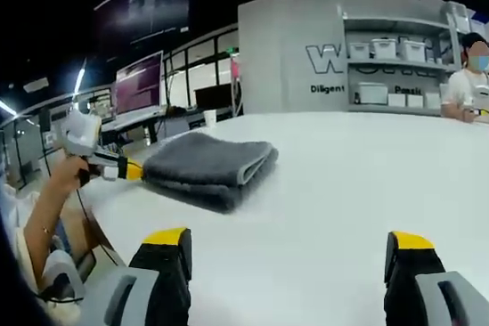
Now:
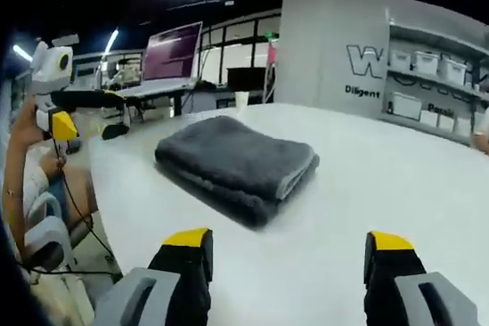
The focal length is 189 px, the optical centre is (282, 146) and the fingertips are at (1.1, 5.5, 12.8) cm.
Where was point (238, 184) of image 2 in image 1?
[208, 180]
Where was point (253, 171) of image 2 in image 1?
[219, 168]
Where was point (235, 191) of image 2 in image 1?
[207, 185]
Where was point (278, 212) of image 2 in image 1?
[243, 197]
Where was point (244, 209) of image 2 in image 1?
[215, 198]
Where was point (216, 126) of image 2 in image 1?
[188, 141]
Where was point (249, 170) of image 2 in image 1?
[216, 168]
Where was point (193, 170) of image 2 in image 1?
[173, 178]
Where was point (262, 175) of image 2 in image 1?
[226, 169]
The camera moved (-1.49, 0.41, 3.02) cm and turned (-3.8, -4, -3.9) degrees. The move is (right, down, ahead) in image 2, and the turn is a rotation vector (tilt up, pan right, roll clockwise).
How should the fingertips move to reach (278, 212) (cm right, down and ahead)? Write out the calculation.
Same point in image 1: (243, 197)
Lens distortion: too large to triangulate
Depth by eye ~ 18.8 cm
Right of the camera ~ -0.4 cm
Down from the camera ~ 6.9 cm
Offset = (right, down, depth) - fingertips = (-0.4, 6.9, 18.8) - (1.1, 5.5, 12.8) = (-1.5, 1.4, 6.0) cm
If I closed now, would that point be between the fingertips? no
